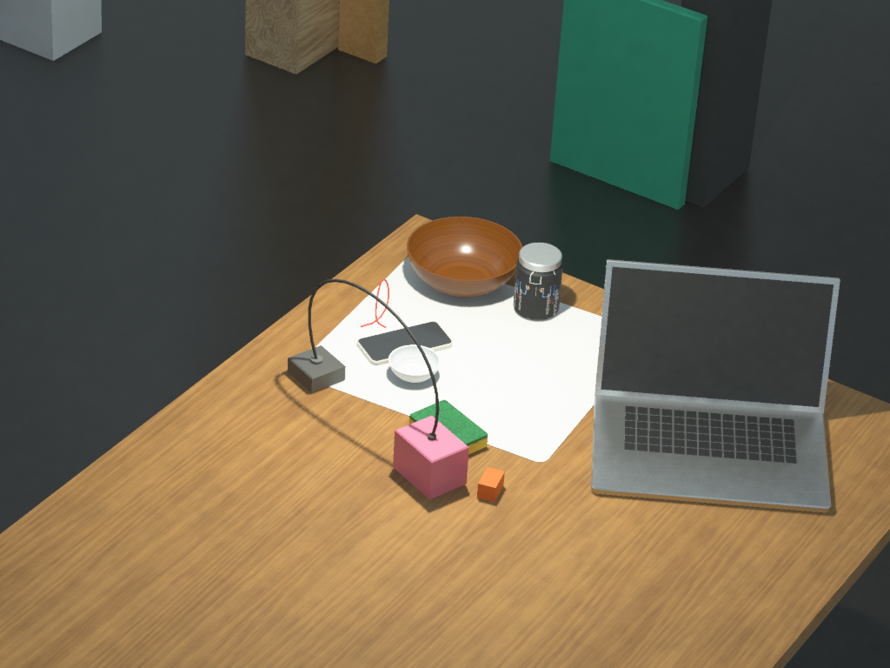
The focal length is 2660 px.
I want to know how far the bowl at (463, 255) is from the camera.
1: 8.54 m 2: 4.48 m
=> 2: 4.48 m
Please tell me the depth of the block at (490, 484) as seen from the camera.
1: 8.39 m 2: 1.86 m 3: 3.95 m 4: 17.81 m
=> 3: 3.95 m
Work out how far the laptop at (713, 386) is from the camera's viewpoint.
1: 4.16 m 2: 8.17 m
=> 1: 4.16 m
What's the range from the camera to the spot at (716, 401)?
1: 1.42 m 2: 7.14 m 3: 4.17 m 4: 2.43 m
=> 3: 4.17 m
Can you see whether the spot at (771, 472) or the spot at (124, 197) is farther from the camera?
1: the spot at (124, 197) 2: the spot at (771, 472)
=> 1: the spot at (124, 197)
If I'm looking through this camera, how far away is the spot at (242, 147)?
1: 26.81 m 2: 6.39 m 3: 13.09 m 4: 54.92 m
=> 2: 6.39 m
